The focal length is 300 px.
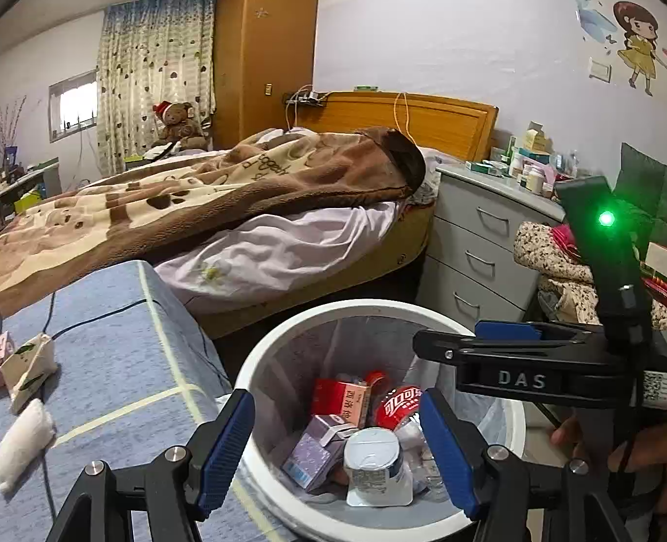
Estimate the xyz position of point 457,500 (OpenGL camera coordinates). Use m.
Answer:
(0.035, -0.062, -0.060)

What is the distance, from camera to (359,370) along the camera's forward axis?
1.075 feet

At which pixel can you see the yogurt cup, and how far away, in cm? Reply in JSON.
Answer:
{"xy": [376, 466], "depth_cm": 19.8}

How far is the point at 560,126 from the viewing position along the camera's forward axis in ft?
2.590

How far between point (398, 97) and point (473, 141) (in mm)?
481

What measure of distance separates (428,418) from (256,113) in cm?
214.0

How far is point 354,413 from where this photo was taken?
0.278m

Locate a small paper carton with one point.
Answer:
[32, 365]

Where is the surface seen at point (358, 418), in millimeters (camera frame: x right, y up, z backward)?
(25, -146, -274)

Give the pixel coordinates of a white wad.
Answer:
(22, 444)

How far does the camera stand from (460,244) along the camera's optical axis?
838 mm

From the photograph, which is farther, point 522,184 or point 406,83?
point 406,83

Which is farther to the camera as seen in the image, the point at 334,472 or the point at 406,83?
the point at 406,83

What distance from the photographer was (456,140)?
1.090 m

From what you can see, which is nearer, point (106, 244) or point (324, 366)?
point (324, 366)

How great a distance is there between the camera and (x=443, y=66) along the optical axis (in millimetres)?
1114

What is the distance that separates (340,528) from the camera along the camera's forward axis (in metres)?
0.124

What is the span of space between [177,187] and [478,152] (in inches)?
43.06

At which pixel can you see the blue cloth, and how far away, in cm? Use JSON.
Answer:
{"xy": [112, 363], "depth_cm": 22.6}

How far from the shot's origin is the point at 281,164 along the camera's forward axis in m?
0.976

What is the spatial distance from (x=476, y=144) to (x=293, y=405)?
1.148 meters
